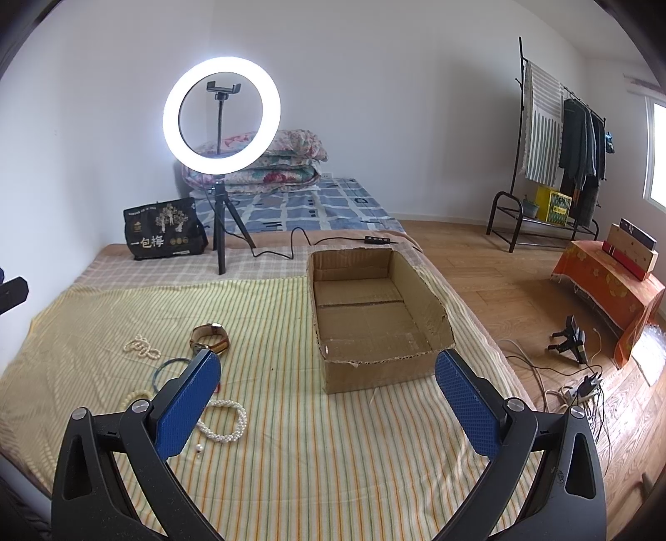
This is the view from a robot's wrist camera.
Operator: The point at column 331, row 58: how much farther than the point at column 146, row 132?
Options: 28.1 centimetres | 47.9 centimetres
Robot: 47.9 centimetres
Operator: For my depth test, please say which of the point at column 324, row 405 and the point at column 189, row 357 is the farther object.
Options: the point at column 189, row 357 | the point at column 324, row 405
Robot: the point at column 189, row 357
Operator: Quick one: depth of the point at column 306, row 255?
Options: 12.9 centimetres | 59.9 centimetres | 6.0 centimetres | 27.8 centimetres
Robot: 59.9 centimetres
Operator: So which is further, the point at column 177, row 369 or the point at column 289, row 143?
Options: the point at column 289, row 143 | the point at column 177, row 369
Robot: the point at column 289, row 143
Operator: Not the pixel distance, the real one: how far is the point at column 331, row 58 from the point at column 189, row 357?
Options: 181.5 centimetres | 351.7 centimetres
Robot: 181.5 centimetres
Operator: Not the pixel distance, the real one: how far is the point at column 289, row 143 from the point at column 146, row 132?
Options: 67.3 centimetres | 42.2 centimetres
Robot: 67.3 centimetres
